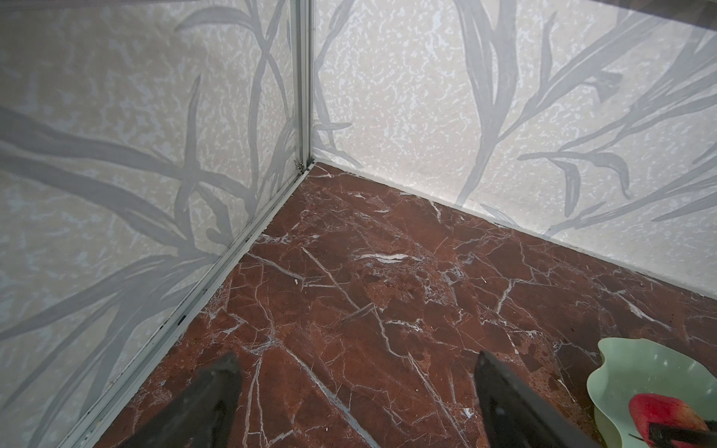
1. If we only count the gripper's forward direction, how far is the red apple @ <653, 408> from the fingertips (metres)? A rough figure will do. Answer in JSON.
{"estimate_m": 0.10}
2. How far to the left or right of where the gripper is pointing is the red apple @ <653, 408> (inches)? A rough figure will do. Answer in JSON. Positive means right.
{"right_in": 14}
